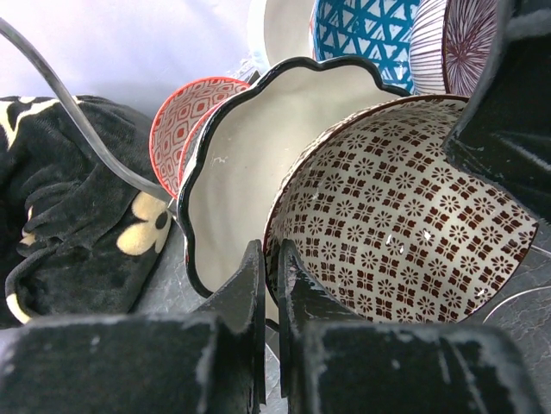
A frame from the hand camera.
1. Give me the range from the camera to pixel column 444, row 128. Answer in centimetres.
13.8 centimetres.
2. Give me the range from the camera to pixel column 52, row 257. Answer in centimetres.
40.4 centimetres.
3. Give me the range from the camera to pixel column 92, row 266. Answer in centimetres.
39.8 centimetres.
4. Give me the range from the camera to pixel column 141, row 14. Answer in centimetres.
45.3 centimetres.
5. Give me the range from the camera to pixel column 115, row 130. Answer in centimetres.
41.3 centimetres.
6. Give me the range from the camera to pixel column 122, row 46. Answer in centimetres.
48.6 centimetres.
